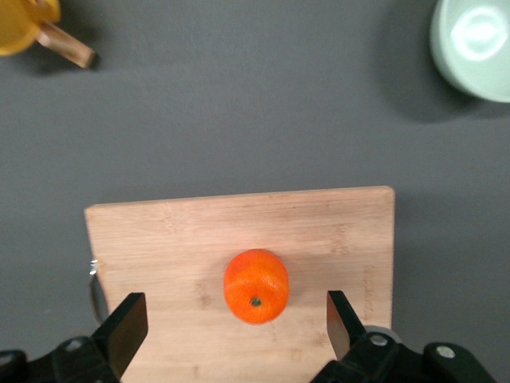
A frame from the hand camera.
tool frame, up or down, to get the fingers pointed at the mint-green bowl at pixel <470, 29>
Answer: up
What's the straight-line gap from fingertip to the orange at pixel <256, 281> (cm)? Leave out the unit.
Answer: 12.7
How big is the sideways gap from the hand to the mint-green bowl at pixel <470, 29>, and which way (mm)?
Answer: right 209
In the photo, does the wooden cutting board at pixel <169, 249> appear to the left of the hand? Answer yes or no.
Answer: yes
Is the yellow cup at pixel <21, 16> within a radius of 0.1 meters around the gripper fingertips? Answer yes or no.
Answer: no
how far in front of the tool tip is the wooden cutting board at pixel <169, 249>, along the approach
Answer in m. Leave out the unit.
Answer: 0.176
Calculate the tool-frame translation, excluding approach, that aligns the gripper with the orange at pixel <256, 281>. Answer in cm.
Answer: right 0.9; down 2.9
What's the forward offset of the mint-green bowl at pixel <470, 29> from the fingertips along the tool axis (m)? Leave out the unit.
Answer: 0.141
